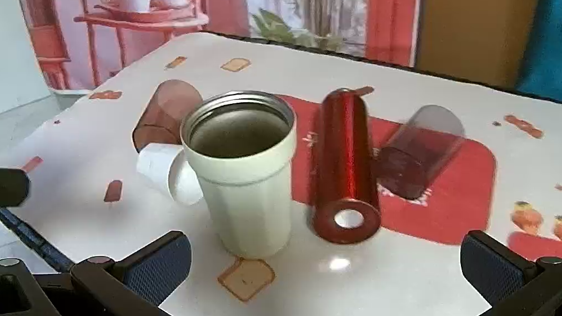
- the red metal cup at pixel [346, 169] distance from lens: 39 cm.
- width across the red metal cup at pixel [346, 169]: 6 cm.
